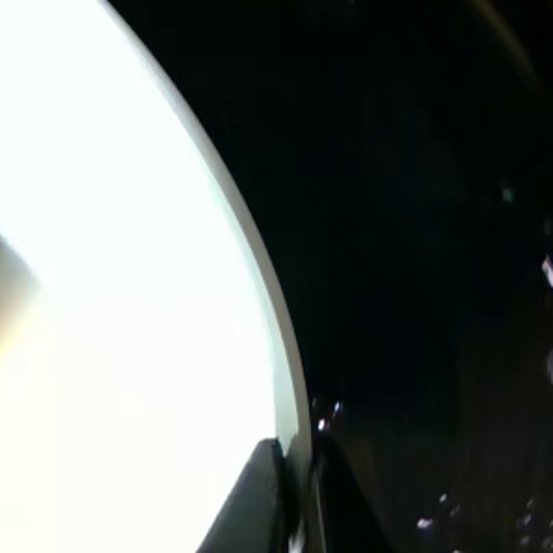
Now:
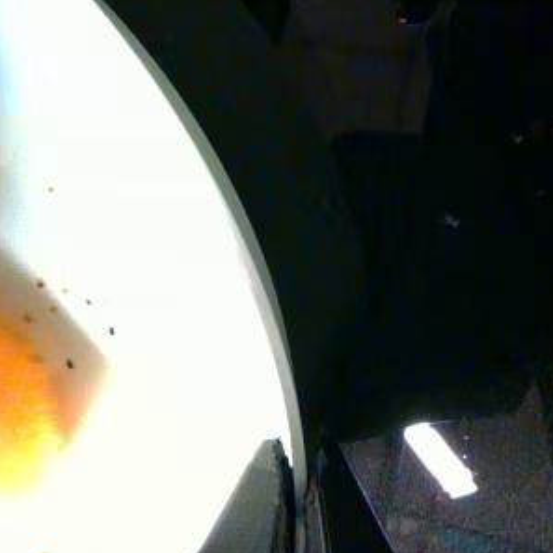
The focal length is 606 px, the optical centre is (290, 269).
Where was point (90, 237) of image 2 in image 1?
out of view
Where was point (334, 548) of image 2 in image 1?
on the gripper
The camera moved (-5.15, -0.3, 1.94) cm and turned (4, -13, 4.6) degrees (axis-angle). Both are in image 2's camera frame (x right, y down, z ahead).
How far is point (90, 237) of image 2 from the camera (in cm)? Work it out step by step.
In image 1: out of view, so can't triangulate
Depth ≈ 10.5 cm
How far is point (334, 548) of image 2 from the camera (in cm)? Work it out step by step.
In image 1: it moves with the camera, so can't triangulate
Depth ≈ 6.2 cm
